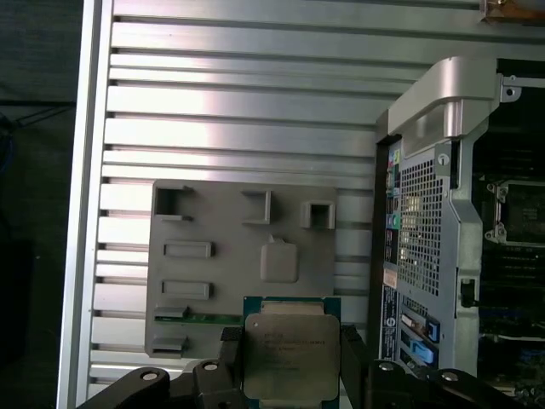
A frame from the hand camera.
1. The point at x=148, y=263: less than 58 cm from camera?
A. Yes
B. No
A
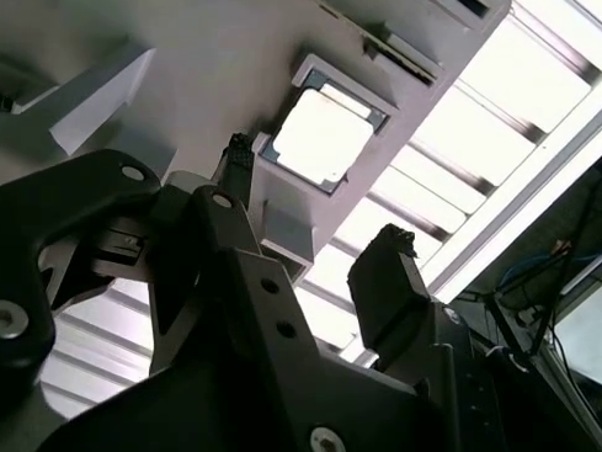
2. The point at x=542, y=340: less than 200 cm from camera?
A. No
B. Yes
B
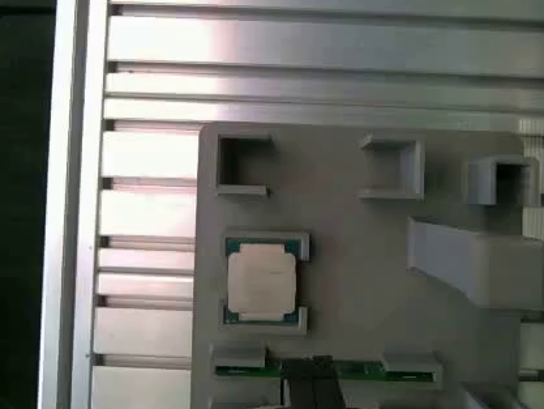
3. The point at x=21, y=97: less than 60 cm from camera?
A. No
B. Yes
A
